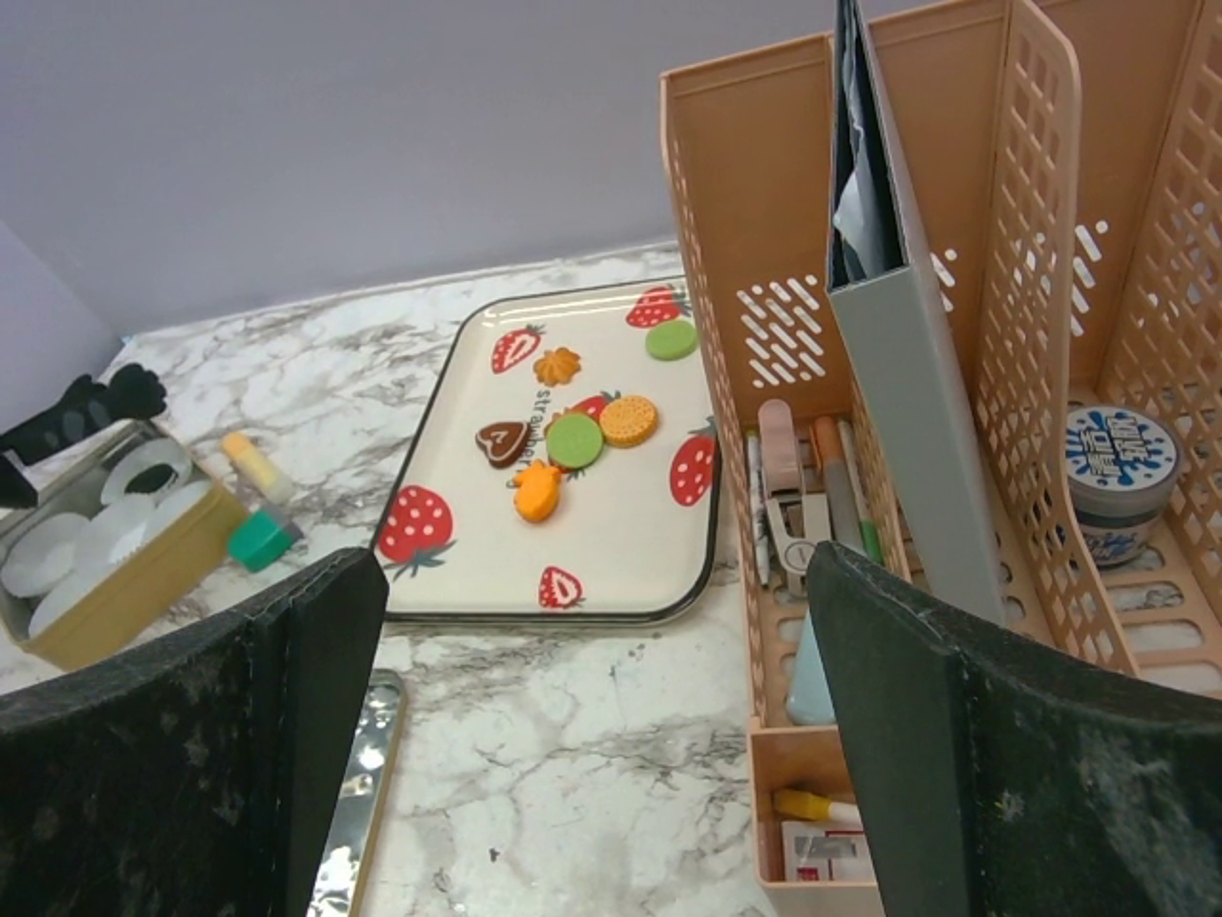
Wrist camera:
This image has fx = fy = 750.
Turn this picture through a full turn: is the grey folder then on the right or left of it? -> right
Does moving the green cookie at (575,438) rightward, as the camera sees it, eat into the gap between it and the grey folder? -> yes
